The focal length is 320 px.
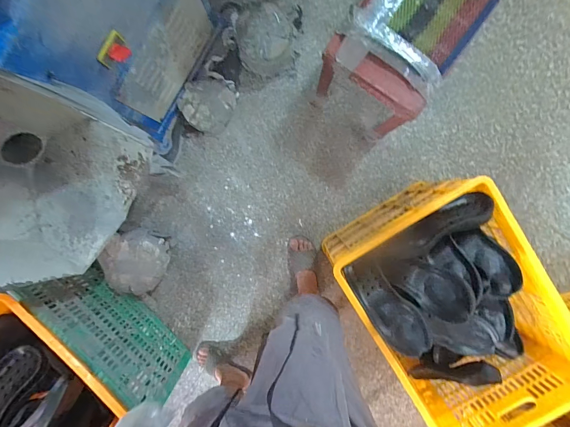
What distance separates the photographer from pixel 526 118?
1.20m

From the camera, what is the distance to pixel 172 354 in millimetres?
1229

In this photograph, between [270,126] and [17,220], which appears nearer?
[17,220]

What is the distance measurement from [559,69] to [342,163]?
87.0 cm

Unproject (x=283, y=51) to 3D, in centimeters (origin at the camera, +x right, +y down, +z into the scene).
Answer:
(-0.4, -54.7, 107.3)

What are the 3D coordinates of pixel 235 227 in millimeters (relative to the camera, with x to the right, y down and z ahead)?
(-199, 58, 1273)

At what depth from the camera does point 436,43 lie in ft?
2.45

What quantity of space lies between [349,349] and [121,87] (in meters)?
1.21

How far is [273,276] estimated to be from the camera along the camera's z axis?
128.1 cm

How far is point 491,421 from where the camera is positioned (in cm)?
94.4

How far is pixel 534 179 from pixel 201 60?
4.453ft

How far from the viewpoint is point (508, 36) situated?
1176 millimetres

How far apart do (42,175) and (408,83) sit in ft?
3.43

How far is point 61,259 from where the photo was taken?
0.85m

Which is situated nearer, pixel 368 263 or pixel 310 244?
pixel 368 263

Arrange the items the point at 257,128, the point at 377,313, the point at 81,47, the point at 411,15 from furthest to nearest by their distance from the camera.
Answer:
the point at 257,128, the point at 377,313, the point at 411,15, the point at 81,47

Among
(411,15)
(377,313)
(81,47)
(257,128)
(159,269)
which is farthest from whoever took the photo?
(257,128)

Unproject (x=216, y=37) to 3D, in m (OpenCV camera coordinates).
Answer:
(-0.263, -0.673, 1.214)

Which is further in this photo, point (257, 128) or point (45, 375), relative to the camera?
point (257, 128)

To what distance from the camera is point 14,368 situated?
86.5cm

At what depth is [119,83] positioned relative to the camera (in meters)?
0.86

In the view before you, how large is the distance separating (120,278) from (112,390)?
0.38 meters

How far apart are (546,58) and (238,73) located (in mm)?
1154
